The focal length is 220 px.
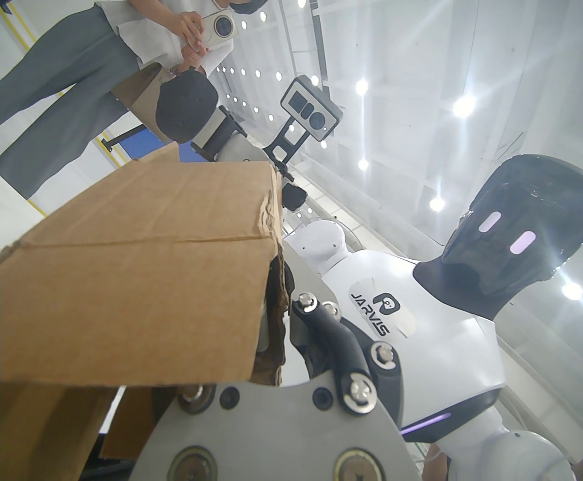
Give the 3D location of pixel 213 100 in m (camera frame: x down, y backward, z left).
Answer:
(-0.125, -0.185, 0.057)

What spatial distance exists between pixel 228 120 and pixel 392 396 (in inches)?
9.12

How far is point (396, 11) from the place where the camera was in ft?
9.49

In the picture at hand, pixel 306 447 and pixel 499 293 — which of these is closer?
pixel 306 447

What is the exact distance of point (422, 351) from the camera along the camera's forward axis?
258 mm

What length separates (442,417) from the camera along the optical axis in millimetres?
243

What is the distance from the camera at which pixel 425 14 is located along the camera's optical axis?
105.68 inches

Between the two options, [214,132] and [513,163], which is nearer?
[214,132]

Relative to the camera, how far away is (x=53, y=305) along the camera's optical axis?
0.06 meters

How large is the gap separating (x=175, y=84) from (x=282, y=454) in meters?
0.23

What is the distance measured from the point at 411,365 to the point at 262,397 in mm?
279

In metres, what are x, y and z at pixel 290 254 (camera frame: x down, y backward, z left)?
(0.005, -0.115, -0.006)

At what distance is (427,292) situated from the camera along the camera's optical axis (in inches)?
12.40

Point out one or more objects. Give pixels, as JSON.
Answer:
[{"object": "carton", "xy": [136, 283]}]

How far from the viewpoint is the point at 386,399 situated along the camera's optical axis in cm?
6.1

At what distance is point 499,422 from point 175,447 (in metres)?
0.41

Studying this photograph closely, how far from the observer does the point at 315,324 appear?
81mm

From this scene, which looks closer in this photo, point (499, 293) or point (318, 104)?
point (318, 104)
